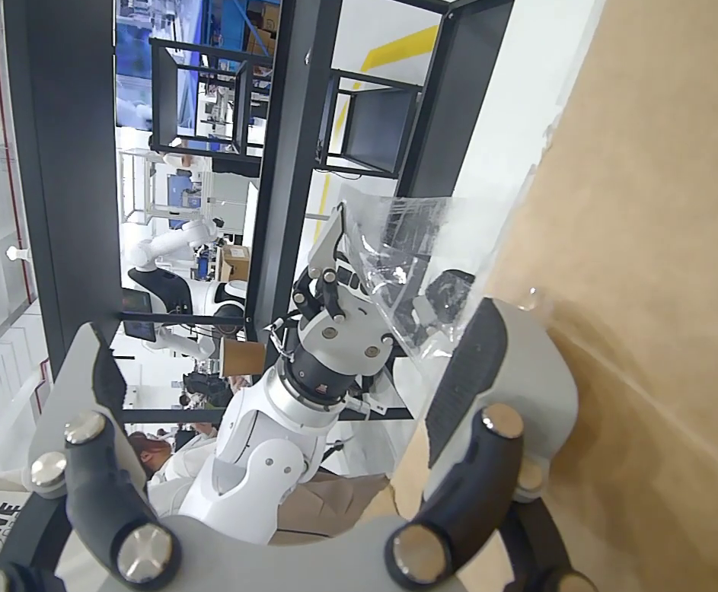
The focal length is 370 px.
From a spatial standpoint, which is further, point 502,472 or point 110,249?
point 110,249

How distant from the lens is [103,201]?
58.7 cm

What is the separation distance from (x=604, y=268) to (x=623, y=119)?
0.04 metres

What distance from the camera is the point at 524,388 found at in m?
0.08

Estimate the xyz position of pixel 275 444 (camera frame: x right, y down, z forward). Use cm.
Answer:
(-7.7, 13.8, 32.9)

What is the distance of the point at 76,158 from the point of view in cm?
45.7

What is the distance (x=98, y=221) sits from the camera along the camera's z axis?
22.23 inches

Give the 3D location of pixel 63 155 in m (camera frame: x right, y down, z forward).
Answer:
(-0.390, -0.185, 0.417)

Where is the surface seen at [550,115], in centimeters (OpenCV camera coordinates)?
(15.3, -14.4, 30.5)

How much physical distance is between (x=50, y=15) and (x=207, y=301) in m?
1.10

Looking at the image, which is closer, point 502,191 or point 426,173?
point 502,191

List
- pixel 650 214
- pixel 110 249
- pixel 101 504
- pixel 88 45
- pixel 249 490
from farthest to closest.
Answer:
pixel 110 249 → pixel 88 45 → pixel 249 490 → pixel 650 214 → pixel 101 504

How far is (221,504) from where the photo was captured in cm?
33.0

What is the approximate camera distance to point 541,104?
31.3 centimetres

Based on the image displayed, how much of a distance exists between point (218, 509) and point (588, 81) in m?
0.40

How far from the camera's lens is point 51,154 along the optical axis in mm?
388

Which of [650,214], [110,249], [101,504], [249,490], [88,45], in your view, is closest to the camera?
[101,504]

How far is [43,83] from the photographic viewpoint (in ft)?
1.16

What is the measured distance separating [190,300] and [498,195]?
1.23 m

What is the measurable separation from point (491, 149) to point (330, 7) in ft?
0.77

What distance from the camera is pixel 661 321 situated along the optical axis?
0.09 m

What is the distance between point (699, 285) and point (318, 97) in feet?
1.39
